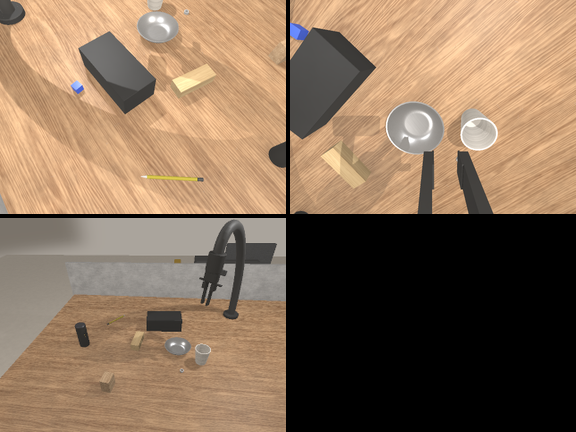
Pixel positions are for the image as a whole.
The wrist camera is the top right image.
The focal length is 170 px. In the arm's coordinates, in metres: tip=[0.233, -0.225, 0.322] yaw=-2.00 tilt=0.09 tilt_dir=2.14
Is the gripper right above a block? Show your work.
Block: pixel (346, 164)
Spot straight below the gripper: (442, 89)
Gap right in the image ≈ -0.233 m
Gap up in the image ≈ -0.185 m
Image right, in the arm's axes = (cos(yaw), sin(yaw)) = (cos(-2.00), sin(-2.00)) = (-0.416, -0.909)
Image up, in the arm's axes = (-sin(yaw), cos(yaw)) = (0.909, -0.416)
Move = gap right * image right + gap up * image up = -0.233 * (-0.416, -0.909) + (-0.185) * (0.909, -0.416) = (-0.071, 0.289) m
Goal = tip + move = (0.233, -0.225) + (-0.071, 0.289) = (0.162, 0.064) m
Length of the move = sqrt((-0.071)^2 + 0.289^2) = 0.298 m
Lined up (within 0.02 m)? 0.298 >= 0.02, so no
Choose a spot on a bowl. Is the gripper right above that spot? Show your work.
Bowl: pixel (415, 127)
Spot straight below the gripper: (442, 89)
Gap right in the image ≈ -0.066 m
Gap up in the image ≈ -0.095 m
Image right, in the arm's axes = (cos(yaw), sin(yaw)) = (cos(-2.00), sin(-2.00)) = (-0.416, -0.909)
Image up, in the arm's axes = (-sin(yaw), cos(yaw)) = (0.909, -0.416)
Move = gap right * image right + gap up * image up = -0.066 * (-0.416, -0.909) + (-0.095) * (0.909, -0.416) = (-0.059, 0.100) m
Goal = tip + move = (0.233, -0.225) + (-0.059, 0.100) = (0.174, -0.125) m
Length of the move = sqrt((-0.059)^2 + 0.100^2) = 0.116 m
Lined up (within 0.02 m)? 0.116 >= 0.02, so no
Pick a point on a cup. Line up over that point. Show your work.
Cup: pixel (477, 130)
Spot straight below the gripper: (442, 89)
Gap right in the image ≈ 0.080 m
Gap up in the image ≈ -0.090 m
Image right, in the arm's axes = (cos(yaw), sin(yaw)) = (cos(-2.00), sin(-2.00)) = (-0.416, -0.909)
Image up, in the arm's axes = (-sin(yaw), cos(yaw)) = (0.909, -0.416)
Move = gap right * image right + gap up * image up = 0.080 * (-0.416, -0.909) + (-0.090) * (0.909, -0.416) = (-0.115, -0.035) m
Goal = tip + move = (0.233, -0.225) + (-0.115, -0.035) = (0.118, -0.260) m
Length of the move = sqrt((-0.115)^2 + (-0.035)^2) = 0.120 m
Lined up before moving (within 0.02 m)? 0.120 >= 0.02, so no
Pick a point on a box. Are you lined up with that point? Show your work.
Box: pixel (323, 79)
Spot straight below the gripper: (442, 89)
Gap right in the image ≈ -0.217 m
Gap up in the image ≈ 0.034 m
Image right, in the arm's axes = (cos(yaw), sin(yaw)) = (cos(-2.00), sin(-2.00)) = (-0.416, -0.909)
Image up, in the arm's axes = (-sin(yaw), cos(yaw)) = (0.909, -0.416)
Move = gap right * image right + gap up * image up = -0.217 * (-0.416, -0.909) + 0.034 * (0.909, -0.416) = (0.121, 0.183) m
Goal = tip + move = (0.233, -0.225) + (0.121, 0.183) = (0.354, -0.042) m
Length of the move = sqrt(0.121^2 + 0.183^2) = 0.219 m
Lined up (within 0.02 m)? 0.219 >= 0.02, so no
